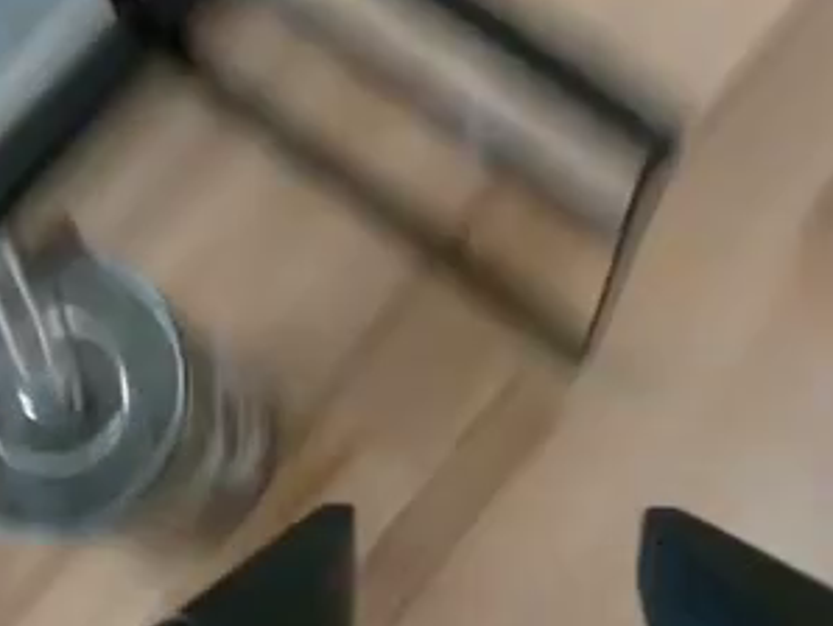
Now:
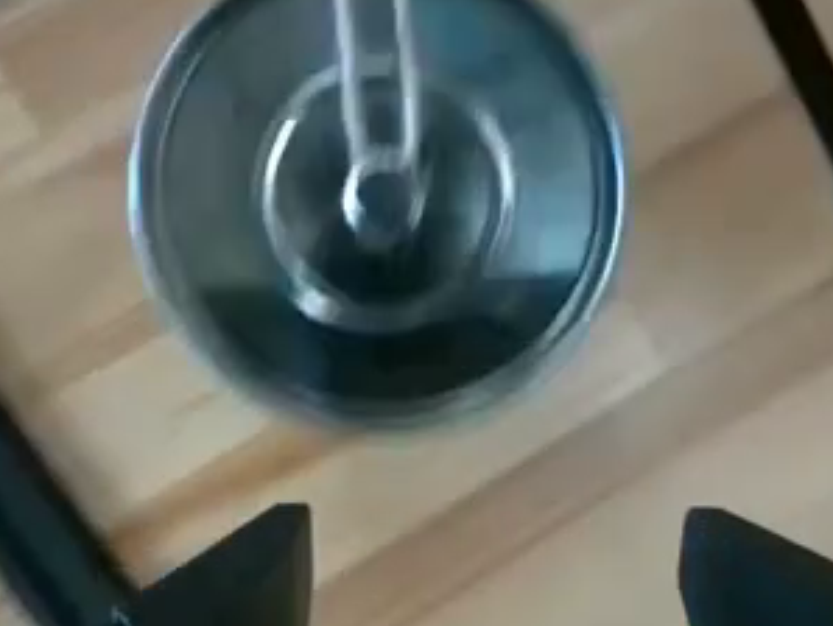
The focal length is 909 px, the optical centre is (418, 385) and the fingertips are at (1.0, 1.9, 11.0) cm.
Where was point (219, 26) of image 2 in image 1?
out of view
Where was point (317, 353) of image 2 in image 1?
[58, 499]
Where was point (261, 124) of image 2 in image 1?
out of view
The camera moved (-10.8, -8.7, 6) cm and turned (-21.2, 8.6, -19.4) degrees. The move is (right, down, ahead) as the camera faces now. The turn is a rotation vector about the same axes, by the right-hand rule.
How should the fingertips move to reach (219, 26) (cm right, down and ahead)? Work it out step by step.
Match in image 1: out of view, so can't triangulate
Depth ≈ 14.3 cm
Right of the camera = (x - centre x) · depth / focal length = (219 - 418) · 14.3 / 909 = -3.1 cm
Down from the camera = (y - centre y) · depth / focal length = (26 - 385) · 14.3 / 909 = -5.6 cm
From the fingertips = (right, down, depth) - fingertips = (-3.1, -5.6, 14.3) - (1.0, 1.9, 11.0) = (-4.1, -7.5, 3.3) cm
Between the fingers? no
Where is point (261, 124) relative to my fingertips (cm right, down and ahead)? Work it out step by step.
Match in image 1: out of view, so can't triangulate
Depth ≈ 14.7 cm
Right of the camera = (x - centre x) · depth / focal length = (261 - 418) · 14.7 / 909 = -2.5 cm
Down from the camera = (y - centre y) · depth / focal length = (124 - 385) · 14.7 / 909 = -4.2 cm
From the fingertips = (right, down, depth) - fingertips = (-2.5, -4.2, 14.7) - (1.0, 1.9, 11.0) = (-3.5, -6.1, 3.7) cm
Between the fingers? no
